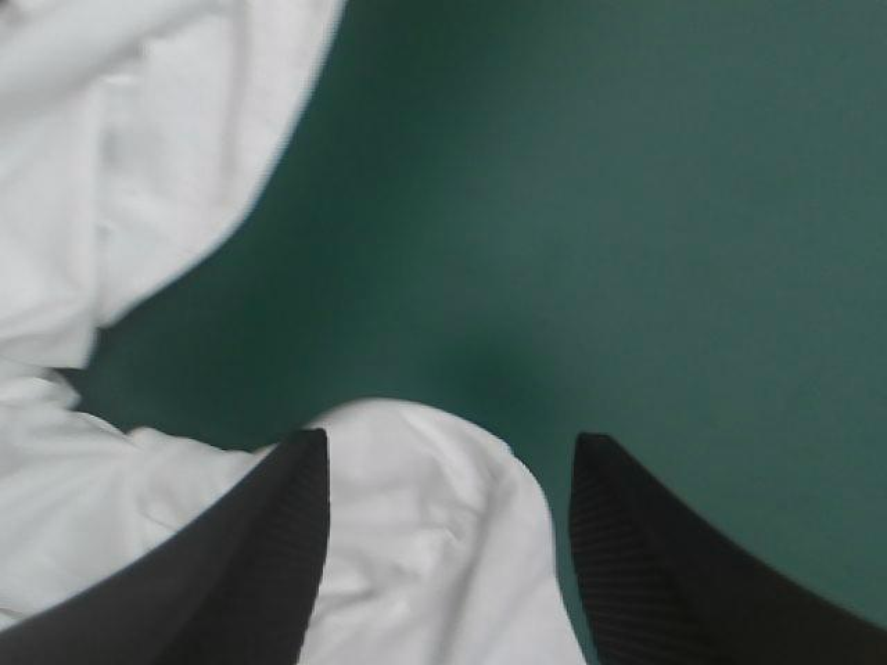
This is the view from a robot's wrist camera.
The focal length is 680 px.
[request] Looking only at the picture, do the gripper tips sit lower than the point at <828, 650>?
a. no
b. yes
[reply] a. no
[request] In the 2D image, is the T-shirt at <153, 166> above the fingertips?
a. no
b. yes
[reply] b. yes
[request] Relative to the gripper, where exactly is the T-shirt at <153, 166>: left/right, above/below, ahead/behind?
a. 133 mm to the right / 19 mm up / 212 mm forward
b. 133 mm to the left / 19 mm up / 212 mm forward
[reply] b. 133 mm to the left / 19 mm up / 212 mm forward
